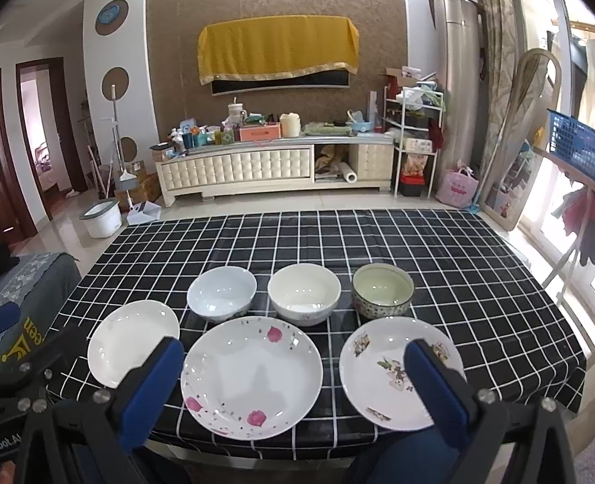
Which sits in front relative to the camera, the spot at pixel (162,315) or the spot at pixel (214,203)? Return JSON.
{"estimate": "spot at pixel (162,315)"}
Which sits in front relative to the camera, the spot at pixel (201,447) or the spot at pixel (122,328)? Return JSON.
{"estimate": "spot at pixel (201,447)"}
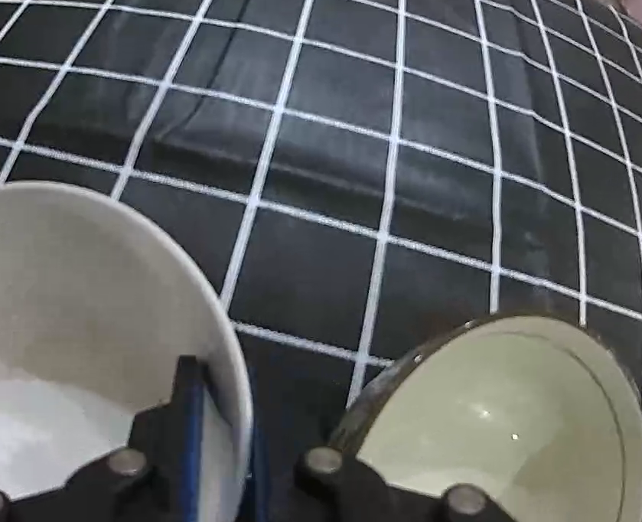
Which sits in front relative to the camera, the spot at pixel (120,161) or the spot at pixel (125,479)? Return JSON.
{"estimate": "spot at pixel (125,479)"}
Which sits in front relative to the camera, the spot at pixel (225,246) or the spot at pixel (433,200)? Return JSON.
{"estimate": "spot at pixel (225,246)"}
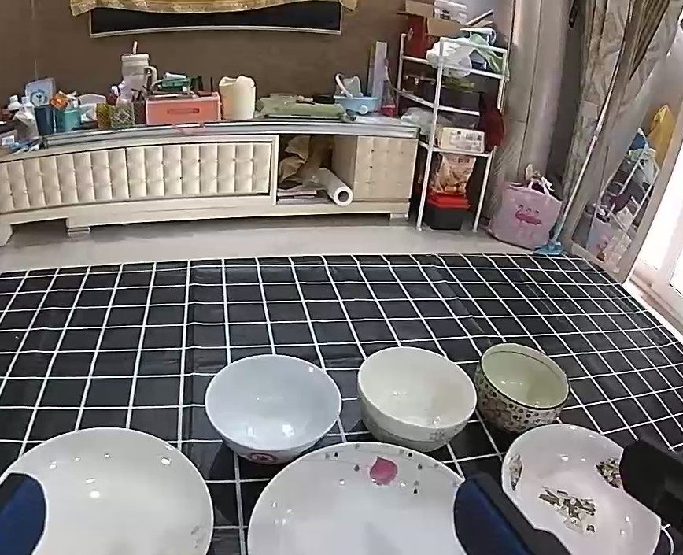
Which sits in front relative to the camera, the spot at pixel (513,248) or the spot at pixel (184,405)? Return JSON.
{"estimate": "spot at pixel (184,405)"}
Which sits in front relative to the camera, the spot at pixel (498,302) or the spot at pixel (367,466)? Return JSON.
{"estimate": "spot at pixel (367,466)"}
